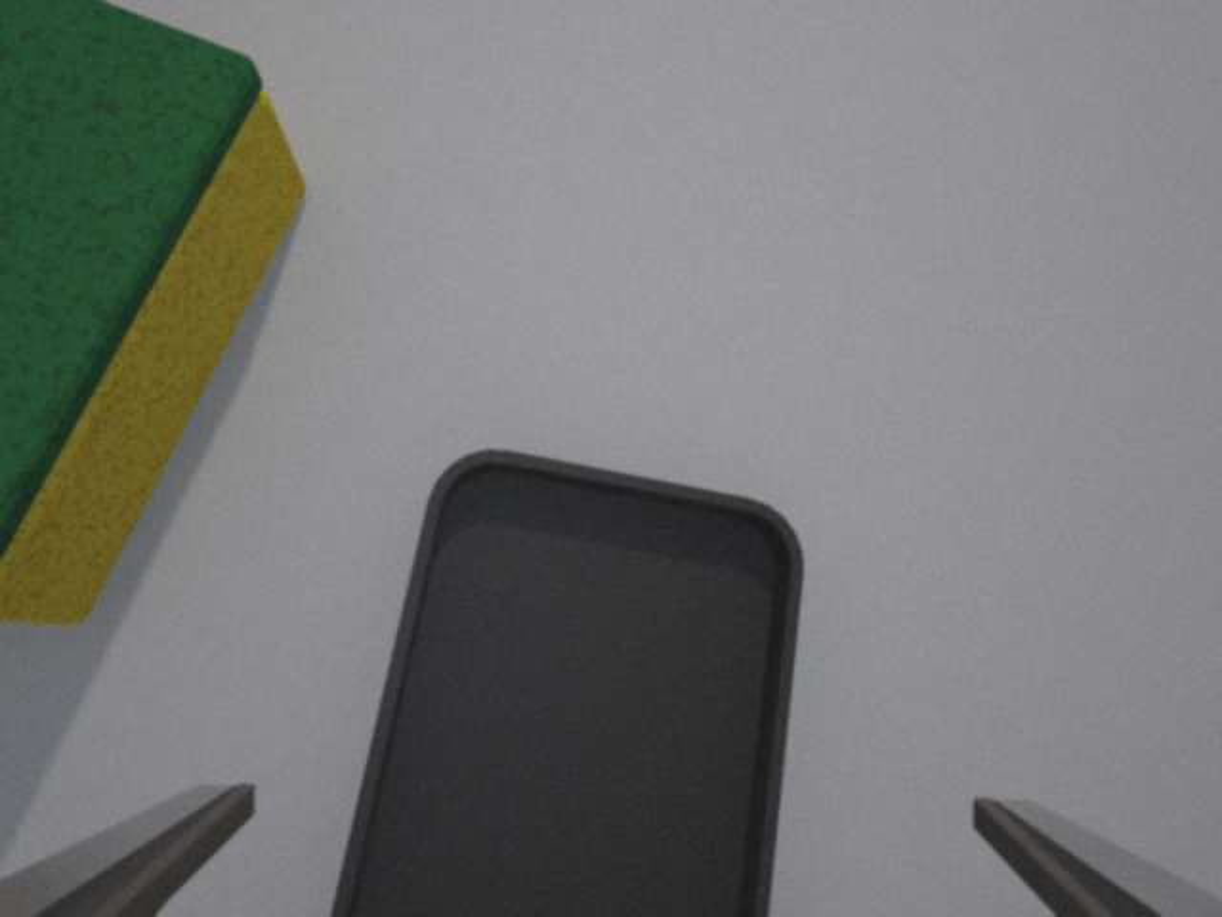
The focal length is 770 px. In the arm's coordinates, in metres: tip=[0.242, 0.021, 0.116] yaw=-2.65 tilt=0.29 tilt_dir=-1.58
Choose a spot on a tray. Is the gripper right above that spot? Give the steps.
Tray: at (581, 702)
Where the gripper would land: (587, 769)
Offset right in the picture ≈ -0.001 m
Offset up in the picture ≈ 0.012 m
Picture right, in the arm's axes = (cos(yaw), sin(yaw)) = (cos(-2.65), sin(-2.65)) = (-0.882, -0.472)
Picture up, in the arm's axes = (-sin(yaw), cos(yaw)) = (0.472, -0.882)
Move = offset right × picture right + offset up × picture up = -0.001 × (-0.882, -0.472) + 0.012 × (0.472, -0.882) = (0.007, -0.010) m
Goal = tip + move = (0.242, 0.021) + (0.007, -0.010) = (0.249, 0.011) m
Length of the move = √(0.007² + (-0.010)²) = 0.012 m
Lined up (within 0.02 m)? 0.012 < 0.02, so yes
